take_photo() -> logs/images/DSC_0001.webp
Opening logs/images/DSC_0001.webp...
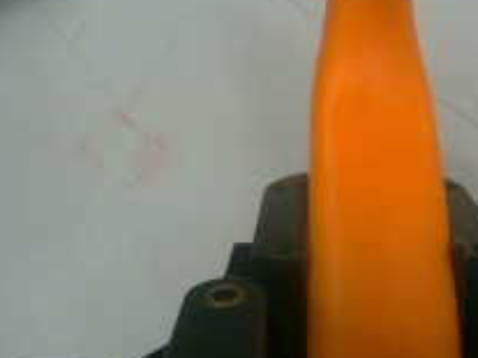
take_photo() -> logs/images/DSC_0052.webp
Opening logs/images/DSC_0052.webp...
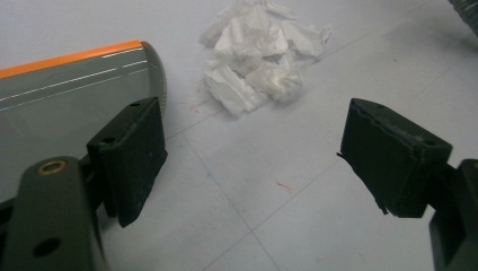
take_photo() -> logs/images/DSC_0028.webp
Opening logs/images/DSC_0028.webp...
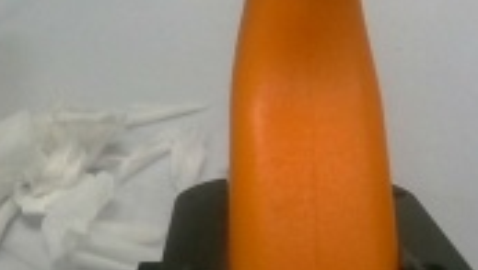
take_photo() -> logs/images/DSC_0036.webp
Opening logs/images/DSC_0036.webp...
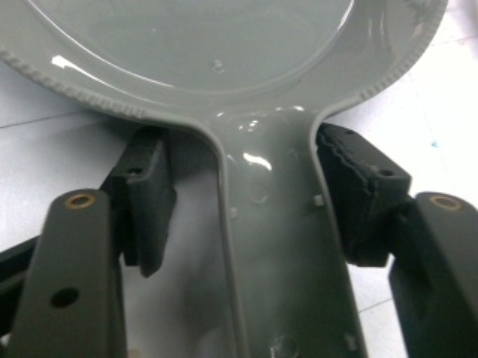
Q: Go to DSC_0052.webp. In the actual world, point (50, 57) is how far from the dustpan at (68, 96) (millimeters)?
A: The Euclidean distance from point (50, 57) to the dustpan at (68, 96) measures 47 mm.
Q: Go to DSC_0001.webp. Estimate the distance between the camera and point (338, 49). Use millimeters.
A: The distance from the camera to point (338, 49) is 96 mm.
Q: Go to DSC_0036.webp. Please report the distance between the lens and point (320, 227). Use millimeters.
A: Along the camera's viewing axis, point (320, 227) is 82 mm out.
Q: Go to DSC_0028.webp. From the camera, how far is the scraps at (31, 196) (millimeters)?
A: The range from the camera to the scraps at (31, 196) is 302 mm.
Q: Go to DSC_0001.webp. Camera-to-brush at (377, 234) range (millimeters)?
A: The distance from the camera to the brush at (377, 234) is 78 mm.
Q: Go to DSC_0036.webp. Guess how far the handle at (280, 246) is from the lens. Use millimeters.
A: The photo places the handle at (280, 246) at a depth of 82 mm.
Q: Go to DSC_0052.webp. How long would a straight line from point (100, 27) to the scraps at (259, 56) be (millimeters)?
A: The actual distance between point (100, 27) and the scraps at (259, 56) is close to 158 mm.
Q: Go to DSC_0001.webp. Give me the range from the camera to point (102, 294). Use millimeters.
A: Point (102, 294) appears at a camera distance of 200 mm.
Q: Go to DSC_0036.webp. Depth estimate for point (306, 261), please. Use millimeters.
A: Point (306, 261) lies at roughly 80 mm from the camera.
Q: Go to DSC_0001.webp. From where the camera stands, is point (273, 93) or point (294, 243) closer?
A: Between point (273, 93) and point (294, 243), the one closer to the camera is point (294, 243).
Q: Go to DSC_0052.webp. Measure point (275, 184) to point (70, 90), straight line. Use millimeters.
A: The estimated distance from point (70, 90) to point (275, 184) is 179 mm.
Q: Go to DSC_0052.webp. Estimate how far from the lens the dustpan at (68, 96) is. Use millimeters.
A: The z-distance from the camera to the dustpan at (68, 96) is 193 mm.
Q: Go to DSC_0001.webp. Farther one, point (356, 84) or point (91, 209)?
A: Of the two, point (356, 84) and point (91, 209), the farther is point (91, 209).
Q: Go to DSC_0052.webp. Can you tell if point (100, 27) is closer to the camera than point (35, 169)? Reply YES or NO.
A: NO
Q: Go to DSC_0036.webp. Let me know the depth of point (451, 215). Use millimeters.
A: Relative to the camera, point (451, 215) sits at a depth of 69 mm.
